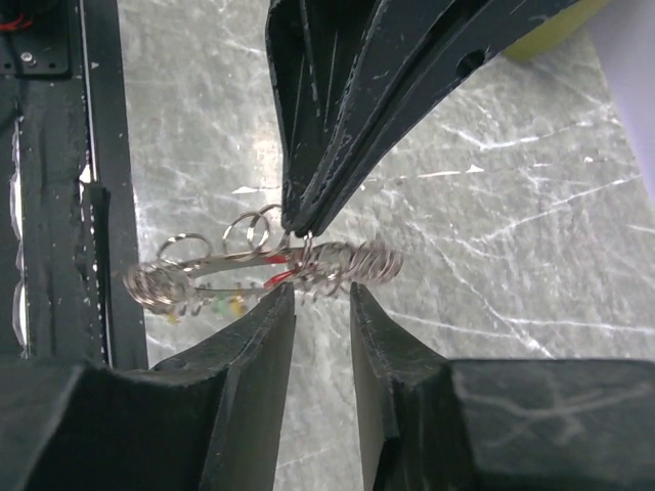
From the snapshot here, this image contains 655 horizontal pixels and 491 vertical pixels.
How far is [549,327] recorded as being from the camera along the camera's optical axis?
502 mm

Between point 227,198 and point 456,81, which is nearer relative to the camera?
point 456,81

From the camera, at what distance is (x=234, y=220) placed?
0.439 m

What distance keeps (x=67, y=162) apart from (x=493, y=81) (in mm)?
557

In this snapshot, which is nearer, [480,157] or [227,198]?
[227,198]

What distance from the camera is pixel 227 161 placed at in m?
0.454

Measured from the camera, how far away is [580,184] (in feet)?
1.875

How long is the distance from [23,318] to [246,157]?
0.268 m

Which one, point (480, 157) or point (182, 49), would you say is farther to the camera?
point (480, 157)

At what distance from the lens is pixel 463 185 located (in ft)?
1.713

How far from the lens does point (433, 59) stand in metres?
0.113

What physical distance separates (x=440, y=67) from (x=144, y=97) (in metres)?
0.430

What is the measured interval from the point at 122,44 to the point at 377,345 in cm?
51.6

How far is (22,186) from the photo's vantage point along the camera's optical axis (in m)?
0.394

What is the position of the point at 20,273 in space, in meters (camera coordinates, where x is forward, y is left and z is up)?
(0.374, 0.296, -0.028)

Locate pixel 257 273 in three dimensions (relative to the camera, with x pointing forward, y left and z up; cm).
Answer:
(42.7, 8.2, -3.2)

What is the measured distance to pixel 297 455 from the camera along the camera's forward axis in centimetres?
39.7

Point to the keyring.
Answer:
[257, 268]
